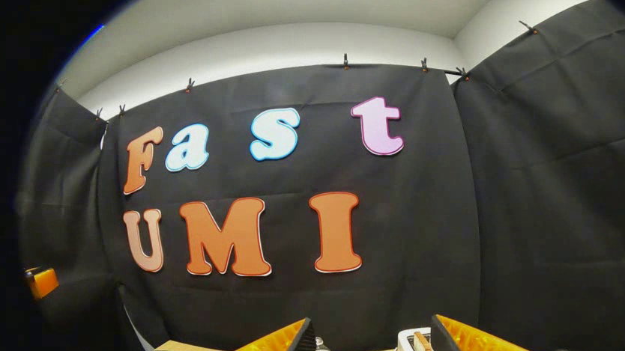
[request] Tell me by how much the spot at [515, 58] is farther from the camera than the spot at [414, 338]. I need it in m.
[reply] Approx. 0.158 m
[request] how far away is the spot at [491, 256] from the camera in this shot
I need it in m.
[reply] Approx. 0.667 m
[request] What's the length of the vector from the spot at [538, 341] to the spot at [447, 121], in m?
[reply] Approx. 1.065 m
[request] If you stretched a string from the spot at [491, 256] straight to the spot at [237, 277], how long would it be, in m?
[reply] Approx. 0.985 m
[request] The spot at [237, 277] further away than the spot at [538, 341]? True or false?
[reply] True
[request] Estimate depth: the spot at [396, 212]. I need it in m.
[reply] Approx. 0.822 m
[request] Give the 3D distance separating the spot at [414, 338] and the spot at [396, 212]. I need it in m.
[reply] Approx. 0.508 m
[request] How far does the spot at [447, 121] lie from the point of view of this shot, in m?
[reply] Approx. 0.907 m
